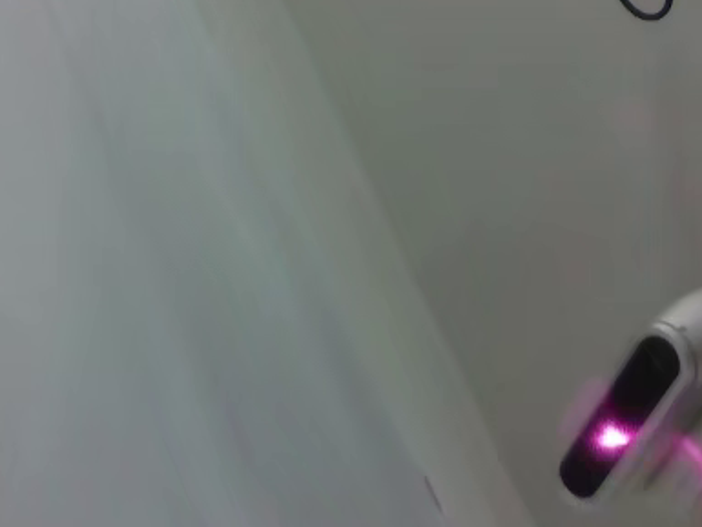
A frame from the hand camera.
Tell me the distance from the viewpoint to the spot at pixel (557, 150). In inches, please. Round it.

around 59 in

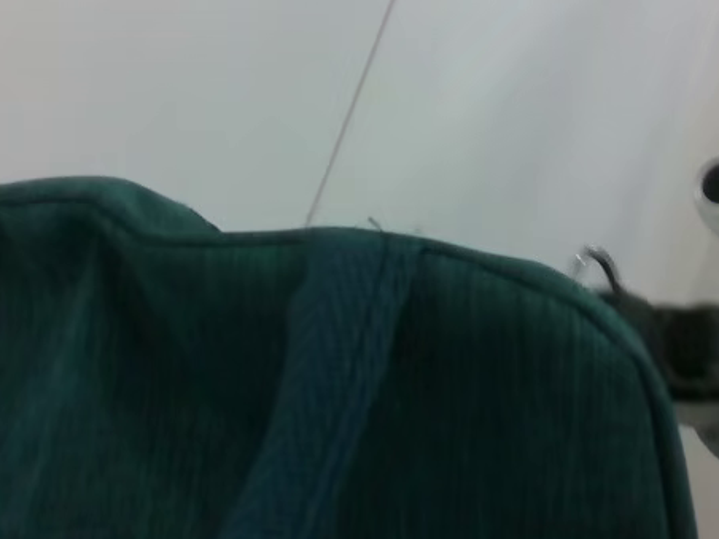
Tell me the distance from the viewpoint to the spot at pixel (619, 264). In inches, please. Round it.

around 48 in

